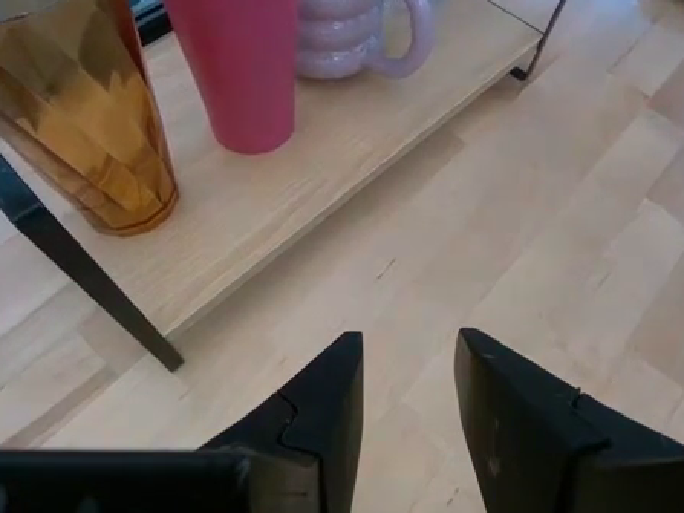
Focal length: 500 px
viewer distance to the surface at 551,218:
39.6 cm.
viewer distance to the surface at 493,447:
7.9 cm.
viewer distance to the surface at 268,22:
25.9 cm.
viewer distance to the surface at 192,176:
34.1 cm.
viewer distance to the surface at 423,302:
35.4 cm.
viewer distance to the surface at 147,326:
26.3 cm.
